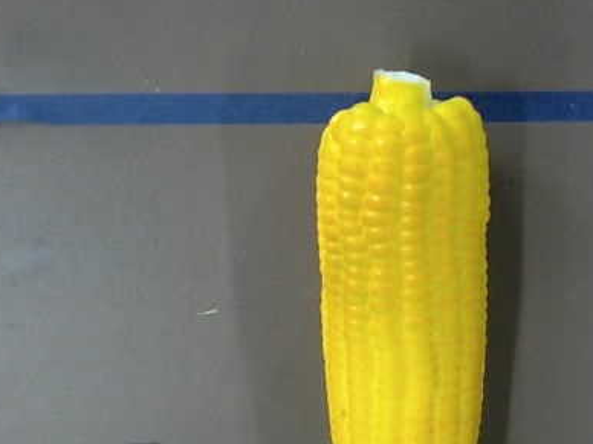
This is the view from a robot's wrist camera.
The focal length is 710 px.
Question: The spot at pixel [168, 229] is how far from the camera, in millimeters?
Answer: 238 mm

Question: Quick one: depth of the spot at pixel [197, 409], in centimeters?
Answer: 25.1 cm

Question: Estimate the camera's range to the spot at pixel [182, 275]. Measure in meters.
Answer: 0.241 m

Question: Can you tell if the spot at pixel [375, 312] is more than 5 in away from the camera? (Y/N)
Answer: Y

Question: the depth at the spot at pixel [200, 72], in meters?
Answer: 0.228 m

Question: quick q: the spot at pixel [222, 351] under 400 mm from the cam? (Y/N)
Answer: Y

